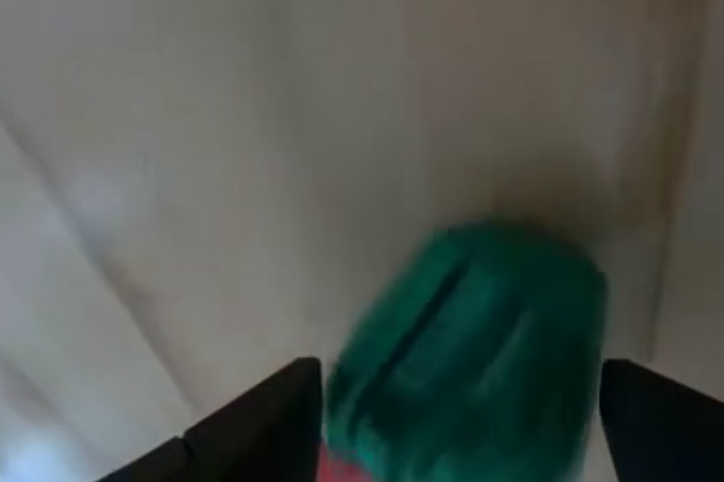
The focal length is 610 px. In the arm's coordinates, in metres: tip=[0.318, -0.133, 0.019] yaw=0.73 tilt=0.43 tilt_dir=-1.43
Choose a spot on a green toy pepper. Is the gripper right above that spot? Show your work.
Green toy pepper: pixel (464, 394)
Going straight down, the gripper lands at: (463, 390)
Gap right in the picture ≈ 0.000 m
Gap up in the picture ≈ -0.001 m
Picture right, in the arm's axes = (cos(yaw), sin(yaw)) = (cos(0.73), sin(0.73)) = (0.745, 0.667)
Picture up, in the arm's axes = (-sin(yaw), cos(yaw)) = (-0.667, 0.745)
Move = gap right × picture right + gap up × picture up = 0.000 × (0.745, 0.667) + (-0.001) × (-0.667, 0.745) = (0.001, -0.001) m
Target = tip + move = (0.318, -0.133) + (0.001, -0.001) = (0.319, -0.134) m
Distance to move = √(0.001² + (-0.001)²) = 0.001 m
Lined up (within 0.02 m)? 0.001 < 0.02, so yes
